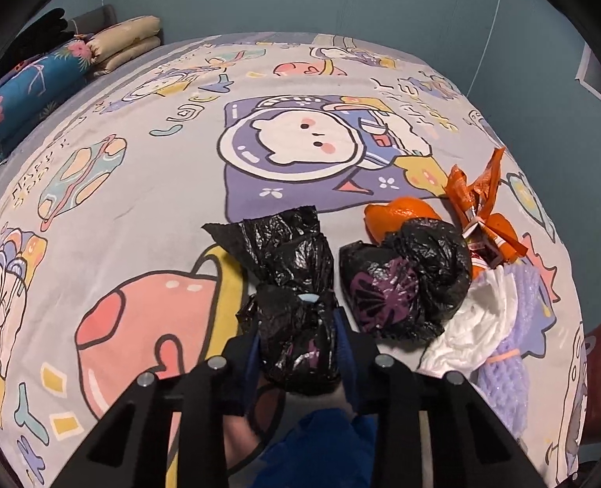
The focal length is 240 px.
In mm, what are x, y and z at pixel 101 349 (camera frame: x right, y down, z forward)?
(-139, 71, 112)

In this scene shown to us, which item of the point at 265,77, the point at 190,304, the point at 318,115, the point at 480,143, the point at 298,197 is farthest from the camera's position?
the point at 265,77

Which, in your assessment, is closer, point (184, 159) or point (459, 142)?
point (184, 159)

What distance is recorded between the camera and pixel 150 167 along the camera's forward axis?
0.729 feet

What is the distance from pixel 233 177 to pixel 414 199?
0.158 m

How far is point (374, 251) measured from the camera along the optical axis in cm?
13.2

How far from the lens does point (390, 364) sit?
0.239 feet

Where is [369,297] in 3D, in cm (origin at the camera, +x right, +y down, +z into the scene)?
(3.6, 2.8, 12.0)

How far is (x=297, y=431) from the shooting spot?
8.6cm

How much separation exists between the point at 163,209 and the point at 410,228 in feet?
0.646

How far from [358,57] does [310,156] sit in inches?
23.50

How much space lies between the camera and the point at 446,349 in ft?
0.365

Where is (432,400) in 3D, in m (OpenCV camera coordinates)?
(0.046, 0.054, 0.062)

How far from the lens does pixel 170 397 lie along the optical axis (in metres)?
0.061

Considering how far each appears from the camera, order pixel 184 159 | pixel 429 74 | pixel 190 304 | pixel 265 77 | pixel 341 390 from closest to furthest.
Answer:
pixel 341 390 < pixel 190 304 < pixel 184 159 < pixel 265 77 < pixel 429 74

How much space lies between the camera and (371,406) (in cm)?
6.2

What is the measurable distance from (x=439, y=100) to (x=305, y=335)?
0.577 metres

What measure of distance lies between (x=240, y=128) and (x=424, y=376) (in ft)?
0.971

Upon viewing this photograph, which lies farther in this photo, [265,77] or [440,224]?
[265,77]

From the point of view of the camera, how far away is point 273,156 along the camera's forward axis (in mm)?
233

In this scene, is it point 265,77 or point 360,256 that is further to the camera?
point 265,77

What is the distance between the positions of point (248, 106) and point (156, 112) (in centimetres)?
16.2

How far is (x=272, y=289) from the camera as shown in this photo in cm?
11.8
